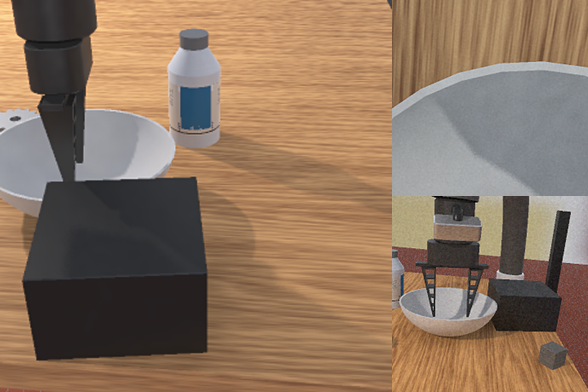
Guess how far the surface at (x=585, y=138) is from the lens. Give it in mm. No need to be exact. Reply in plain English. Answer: I'd say 173mm.
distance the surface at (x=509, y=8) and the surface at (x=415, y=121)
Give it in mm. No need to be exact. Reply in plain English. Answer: Roughly 70mm.
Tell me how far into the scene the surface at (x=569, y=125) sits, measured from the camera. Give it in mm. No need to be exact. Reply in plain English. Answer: Its depth is about 171mm.
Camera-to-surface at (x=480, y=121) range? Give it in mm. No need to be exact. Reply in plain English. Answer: The camera is 172mm from the surface at (x=480, y=121).
